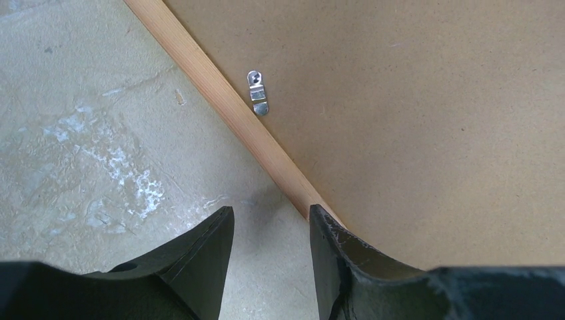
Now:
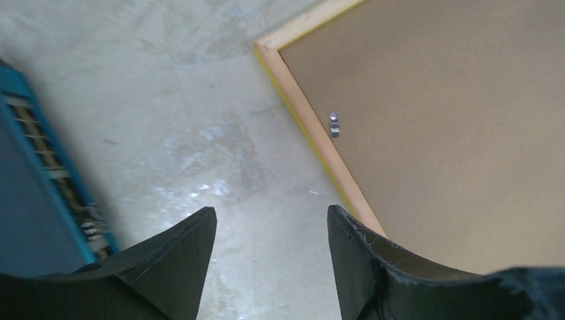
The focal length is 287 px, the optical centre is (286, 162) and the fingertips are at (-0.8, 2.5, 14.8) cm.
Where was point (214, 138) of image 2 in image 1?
[70, 137]
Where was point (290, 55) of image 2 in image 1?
out of view
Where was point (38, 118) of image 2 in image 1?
out of view
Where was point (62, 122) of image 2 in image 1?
out of view
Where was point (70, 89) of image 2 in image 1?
out of view
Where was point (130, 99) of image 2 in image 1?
out of view
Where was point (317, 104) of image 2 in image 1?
[223, 57]
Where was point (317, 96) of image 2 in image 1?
[221, 43]
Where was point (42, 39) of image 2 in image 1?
out of view
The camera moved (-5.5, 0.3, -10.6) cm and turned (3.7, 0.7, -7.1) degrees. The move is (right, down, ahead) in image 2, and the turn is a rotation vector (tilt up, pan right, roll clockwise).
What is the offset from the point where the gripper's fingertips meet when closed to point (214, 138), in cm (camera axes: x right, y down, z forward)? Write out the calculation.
Match in image 1: (70, 137)
Lens distortion: small
With the camera's turn undone = (70, 137) rotated by (-3.7, -0.7, 7.1) degrees = (70, 129)
Parallax in x = 70 − 214 = -144 px
Pixels from centre = 70 − 286 = -216 px
Depth = (focal length × move right − pixels from centre × move ahead) ÷ parallax = (287 × (-5.5) − (-216) × (-10.6)) ÷ (-144) = (-1578.5 − 2289.6) ÷ (-144) = -3868.1 ÷ (-144) = 26.9 cm
Right of the camera = (x − centre x) × depth ÷ focal length = (214 − 286) × 26.9 ÷ 287 = -6.7 cm
Down from the camera = (y − centre y) × depth ÷ focal length = (138 − 162) × 26.9 ÷ 287 = -2.2 cm
From the fingertips = (right, down, depth) − fingertips = (-6.7, -2.2, 26.9) − (-0.8, 2.5, 14.8) = (-5.9, -4.7, 12.1) cm
Between the fingers? no
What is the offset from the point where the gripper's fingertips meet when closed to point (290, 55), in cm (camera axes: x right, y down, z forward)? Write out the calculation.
Match in image 1: out of view, so can't triangulate
Estimated depth ≈ 26.3 cm
Right of the camera = (x − centre x) × depth ÷ focal length = (290 − 286) × 26.3 ÷ 287 = 0.4 cm
Down from the camera = (y − centre y) × depth ÷ focal length = (55 − 162) × 26.3 ÷ 287 = -9.8 cm
From the fingertips = (right, down, depth) − fingertips = (0.4, -9.8, 26.3) − (-0.8, 2.5, 14.8) = (1.2, -12.3, 11.5) cm
Between the fingers? no
